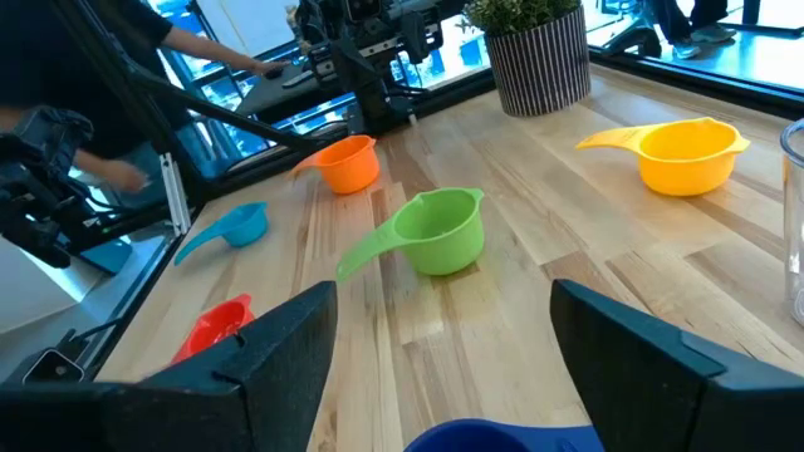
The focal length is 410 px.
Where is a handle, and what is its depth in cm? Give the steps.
Position in the image: (381, 240)
Opposite edges: (337, 267), (395, 233)
Size in pixels = √((395 - 337)² + (267 - 233)²) = 67 px
Actual size ≈ 6.3 cm
Distance from the camera = focal length × actual size / size in pixels = 410 × 6.3 / 67 = 38.6 cm
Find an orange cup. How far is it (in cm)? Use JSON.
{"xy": [347, 163], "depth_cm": 53.0}
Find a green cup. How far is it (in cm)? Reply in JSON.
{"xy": [447, 249], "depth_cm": 33.5}
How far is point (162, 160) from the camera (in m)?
0.699
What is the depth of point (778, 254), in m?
0.265
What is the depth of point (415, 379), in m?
0.282
